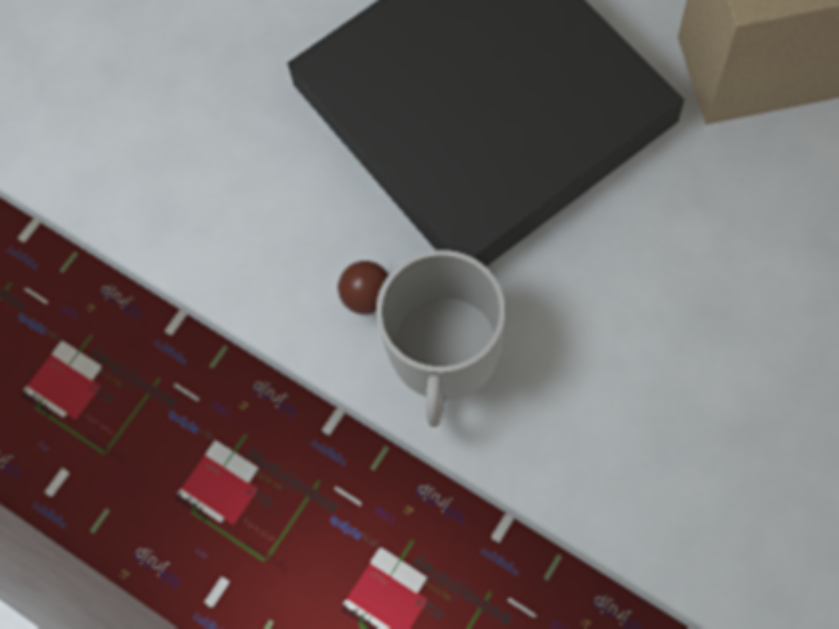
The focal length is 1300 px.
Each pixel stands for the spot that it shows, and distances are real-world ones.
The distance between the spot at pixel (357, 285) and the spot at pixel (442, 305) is 7 centimetres.
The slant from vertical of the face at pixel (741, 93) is 0°.
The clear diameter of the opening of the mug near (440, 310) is 8 centimetres.
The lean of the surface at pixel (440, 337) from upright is 90°.
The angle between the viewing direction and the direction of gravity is 20°.
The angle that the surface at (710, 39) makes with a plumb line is 0°.
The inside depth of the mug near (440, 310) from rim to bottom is 8 centimetres.
